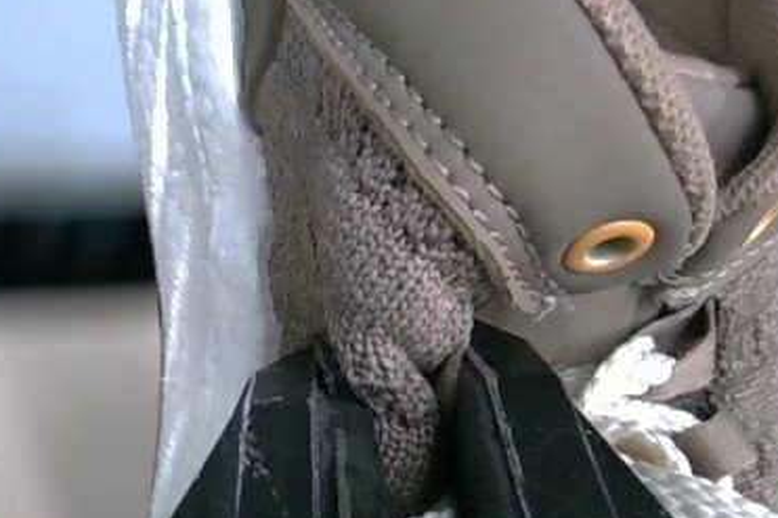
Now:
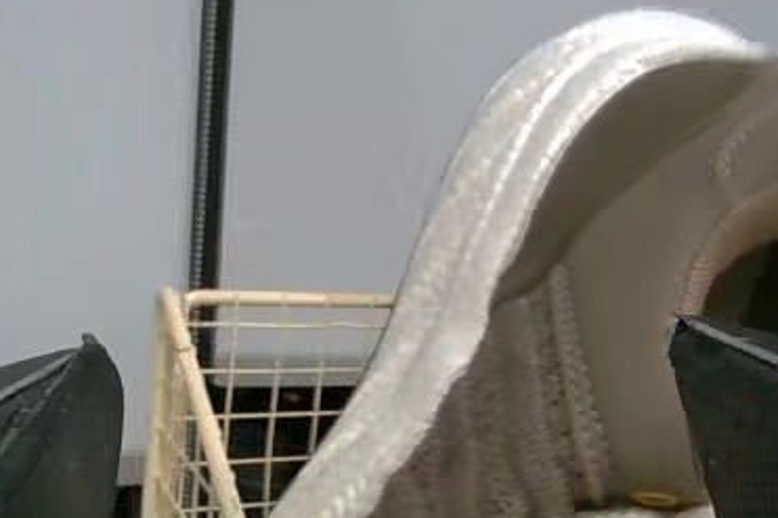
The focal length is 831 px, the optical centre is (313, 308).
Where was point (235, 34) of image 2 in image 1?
out of view
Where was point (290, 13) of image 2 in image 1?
out of view
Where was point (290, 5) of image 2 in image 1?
out of view
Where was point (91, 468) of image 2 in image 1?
on the gripper
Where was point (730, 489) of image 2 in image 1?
on the gripper
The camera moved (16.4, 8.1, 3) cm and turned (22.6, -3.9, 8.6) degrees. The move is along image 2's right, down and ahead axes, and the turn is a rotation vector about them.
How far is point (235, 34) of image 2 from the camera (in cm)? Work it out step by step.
Match in image 1: out of view, so can't triangulate
Depth by eye ≈ 65.4 cm
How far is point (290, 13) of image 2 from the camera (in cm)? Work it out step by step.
Match in image 1: out of view, so can't triangulate
Depth by eye ≈ 66.1 cm
